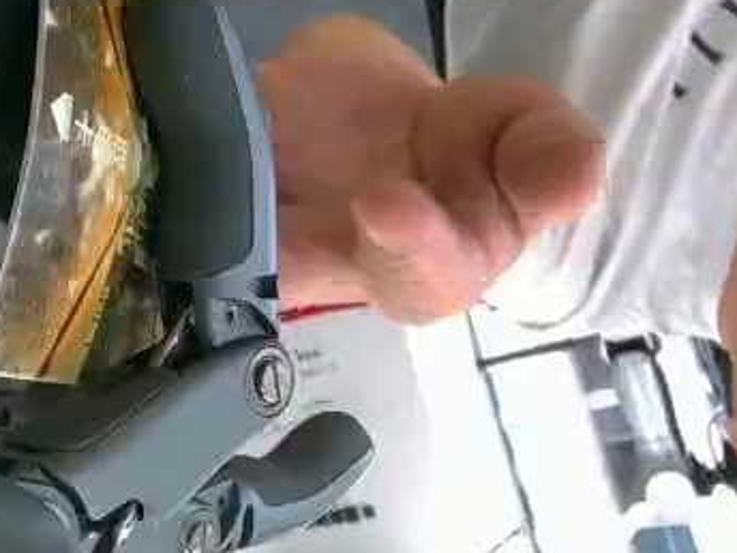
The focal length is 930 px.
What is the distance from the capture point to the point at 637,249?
2.406 feet

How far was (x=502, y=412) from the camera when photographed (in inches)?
209.18

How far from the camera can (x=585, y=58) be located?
72.0 cm

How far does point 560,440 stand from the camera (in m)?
5.212

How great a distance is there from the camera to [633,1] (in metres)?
0.720

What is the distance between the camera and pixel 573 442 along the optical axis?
5.190 meters

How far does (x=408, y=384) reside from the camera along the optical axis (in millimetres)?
4855

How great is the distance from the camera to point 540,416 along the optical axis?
206.54 inches

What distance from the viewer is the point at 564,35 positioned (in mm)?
726
